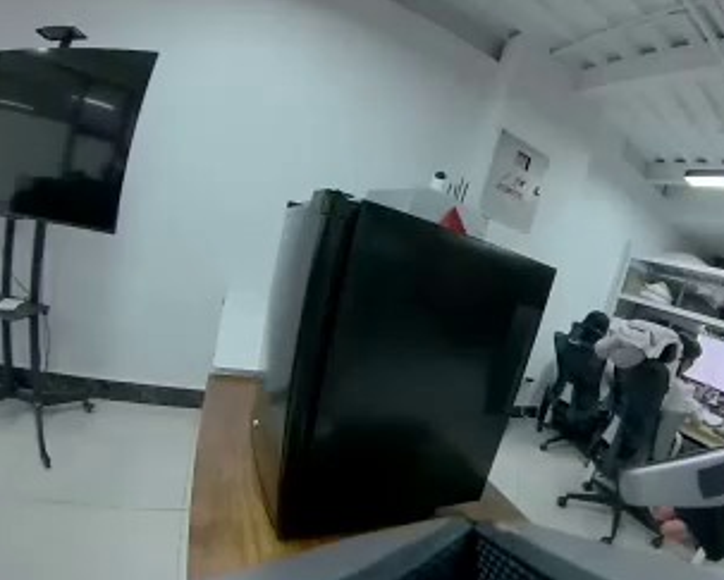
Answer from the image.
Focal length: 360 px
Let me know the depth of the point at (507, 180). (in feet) approximately 7.3 feet
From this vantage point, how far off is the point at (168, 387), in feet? approximately 6.6 feet
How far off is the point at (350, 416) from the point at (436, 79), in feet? approximately 7.6 feet
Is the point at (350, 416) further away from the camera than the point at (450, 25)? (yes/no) no
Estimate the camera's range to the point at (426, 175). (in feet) approximately 7.3 feet
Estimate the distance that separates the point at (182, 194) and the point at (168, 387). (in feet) approximately 3.5 feet
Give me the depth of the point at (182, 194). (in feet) approximately 6.3 feet
